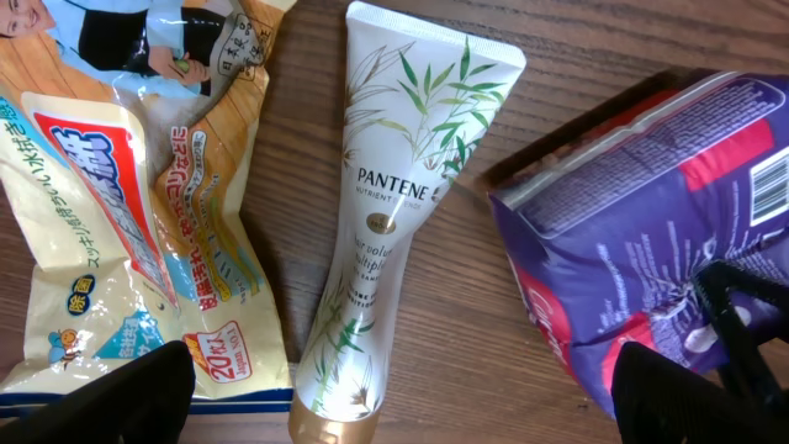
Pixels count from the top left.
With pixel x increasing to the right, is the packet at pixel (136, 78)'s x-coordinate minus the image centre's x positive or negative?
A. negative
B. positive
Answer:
A.
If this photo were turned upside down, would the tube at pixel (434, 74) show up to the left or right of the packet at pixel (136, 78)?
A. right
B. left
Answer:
B.
